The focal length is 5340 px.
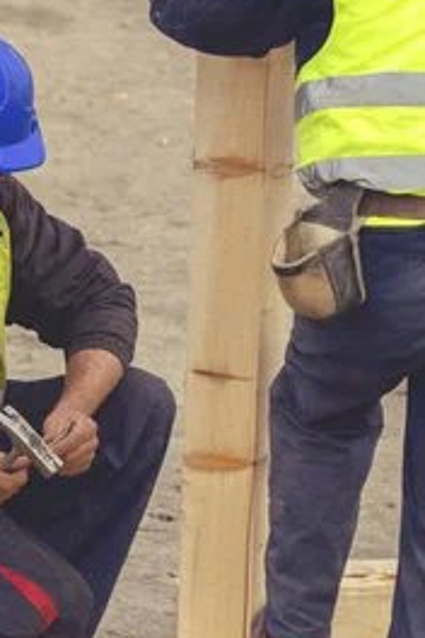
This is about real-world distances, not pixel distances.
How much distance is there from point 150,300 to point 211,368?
623 centimetres

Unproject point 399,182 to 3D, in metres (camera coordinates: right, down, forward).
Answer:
(0.30, -0.22, 8.65)

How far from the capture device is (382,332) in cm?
882

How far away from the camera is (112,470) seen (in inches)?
421

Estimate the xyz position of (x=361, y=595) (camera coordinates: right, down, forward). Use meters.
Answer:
(0.31, 0.59, 11.34)

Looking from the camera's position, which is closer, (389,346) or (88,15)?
(389,346)

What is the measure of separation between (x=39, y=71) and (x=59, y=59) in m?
0.26

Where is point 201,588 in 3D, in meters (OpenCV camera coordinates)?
(-0.02, 0.50, 10.02)

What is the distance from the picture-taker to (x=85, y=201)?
17836 millimetres

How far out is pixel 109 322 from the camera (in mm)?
10719

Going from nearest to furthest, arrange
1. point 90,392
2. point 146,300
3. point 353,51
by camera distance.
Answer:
point 353,51 < point 90,392 < point 146,300

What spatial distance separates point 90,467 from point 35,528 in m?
0.23

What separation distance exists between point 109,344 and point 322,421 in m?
1.49

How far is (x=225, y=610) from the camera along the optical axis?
32.8 ft

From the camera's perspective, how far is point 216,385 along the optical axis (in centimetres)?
978

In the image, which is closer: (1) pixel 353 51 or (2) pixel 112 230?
(1) pixel 353 51

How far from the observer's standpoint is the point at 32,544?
1037 centimetres

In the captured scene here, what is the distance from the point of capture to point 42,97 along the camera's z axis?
19.6 m

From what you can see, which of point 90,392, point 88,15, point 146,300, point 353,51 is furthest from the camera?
point 88,15

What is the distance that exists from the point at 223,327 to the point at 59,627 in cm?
85

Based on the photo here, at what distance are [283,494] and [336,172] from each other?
0.79 meters

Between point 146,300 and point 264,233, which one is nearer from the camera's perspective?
point 264,233

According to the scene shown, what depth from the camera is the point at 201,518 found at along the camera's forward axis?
32.6ft
